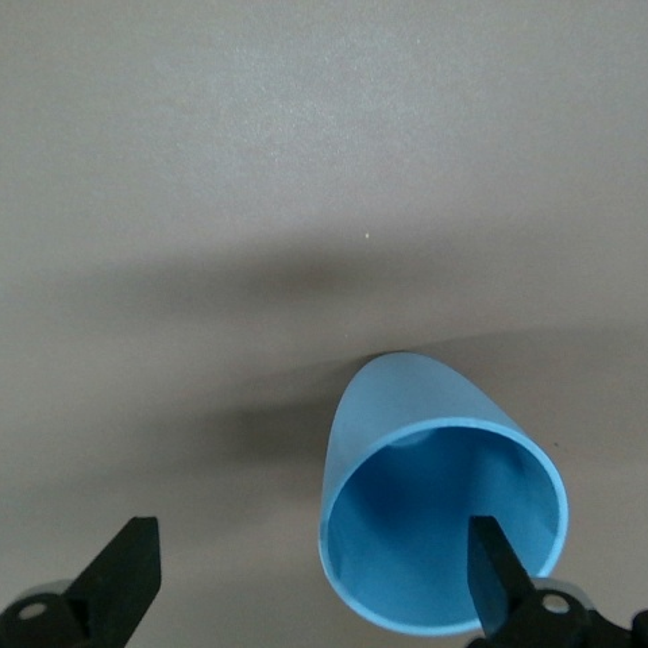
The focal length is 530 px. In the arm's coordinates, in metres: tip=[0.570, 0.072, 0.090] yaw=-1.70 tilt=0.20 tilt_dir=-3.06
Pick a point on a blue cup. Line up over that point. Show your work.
Blue cup: at (423, 455)
Where the gripper would land: (315, 527)
Gap right in the picture ≈ 0.050 m
Gap up in the picture ≈ -0.027 m (as if seen from straight overhead; perspective puts the point's pixel above the landing spot)
Picture right, in the arm's axes = (cos(yaw), sin(yaw)) = (cos(-1.70), sin(-1.70)) = (-0.129, -0.992)
Picture up, in the arm's axes = (-sin(yaw), cos(yaw)) = (0.992, -0.129)
Move = gap right × picture right + gap up × picture up = 0.050 × (-0.129, -0.992) + (-0.027) × (0.992, -0.129) = (-0.033, -0.046) m
New position = tip + move = (0.570, 0.072) + (-0.033, -0.046) = (0.537, 0.026) m
Length of the move = √((-0.033)² + (-0.046)²) = 0.057 m
Lined up before the move (within 0.02 m)? 0.057 ≥ 0.02, so no
